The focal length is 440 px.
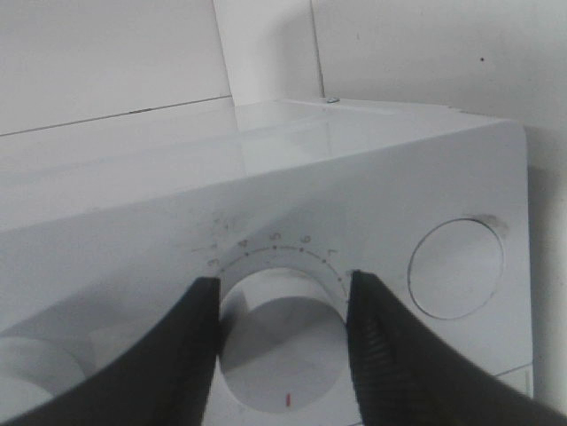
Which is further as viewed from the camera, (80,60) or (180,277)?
(80,60)

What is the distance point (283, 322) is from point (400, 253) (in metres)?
0.048

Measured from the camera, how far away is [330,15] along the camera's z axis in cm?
33.7

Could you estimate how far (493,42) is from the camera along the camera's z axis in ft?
0.579

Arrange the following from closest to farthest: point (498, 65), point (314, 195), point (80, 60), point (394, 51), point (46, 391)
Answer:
1. point (46, 391)
2. point (314, 195)
3. point (498, 65)
4. point (394, 51)
5. point (80, 60)

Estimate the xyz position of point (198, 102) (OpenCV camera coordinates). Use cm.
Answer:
(-17.2, -18.8, 89.4)

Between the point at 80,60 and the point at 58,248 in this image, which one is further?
the point at 80,60

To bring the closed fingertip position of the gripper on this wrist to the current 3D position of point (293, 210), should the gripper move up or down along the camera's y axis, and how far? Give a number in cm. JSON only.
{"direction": "up", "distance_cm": 2.7}

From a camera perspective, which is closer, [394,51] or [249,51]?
[394,51]

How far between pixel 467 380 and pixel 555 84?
122 mm

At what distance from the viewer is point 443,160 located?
0.140m

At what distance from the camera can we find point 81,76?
82.7 cm

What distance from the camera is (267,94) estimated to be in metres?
0.595

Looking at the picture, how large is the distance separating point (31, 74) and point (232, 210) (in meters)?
0.834

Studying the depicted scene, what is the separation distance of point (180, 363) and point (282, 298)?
42 millimetres

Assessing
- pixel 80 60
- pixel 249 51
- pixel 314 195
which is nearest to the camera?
pixel 314 195

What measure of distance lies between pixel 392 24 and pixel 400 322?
205 mm

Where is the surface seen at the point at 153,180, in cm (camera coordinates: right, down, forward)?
(-4.2, -0.5, 14.3)

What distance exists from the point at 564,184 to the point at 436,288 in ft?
0.196

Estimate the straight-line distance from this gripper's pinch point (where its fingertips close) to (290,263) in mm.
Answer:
17

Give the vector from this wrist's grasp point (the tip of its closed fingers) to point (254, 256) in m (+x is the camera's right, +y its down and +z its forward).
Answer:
(-0.009, -0.013, 0.010)

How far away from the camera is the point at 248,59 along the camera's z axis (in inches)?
26.15

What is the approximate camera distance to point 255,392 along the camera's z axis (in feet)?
0.393

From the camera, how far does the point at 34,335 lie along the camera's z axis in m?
0.121

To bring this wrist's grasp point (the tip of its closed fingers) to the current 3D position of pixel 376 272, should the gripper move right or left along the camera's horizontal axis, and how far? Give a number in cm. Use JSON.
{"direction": "right", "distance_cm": 2.9}

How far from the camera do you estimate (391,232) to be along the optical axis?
140mm

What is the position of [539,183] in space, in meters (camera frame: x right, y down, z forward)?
(0.096, -0.005, 0.168)
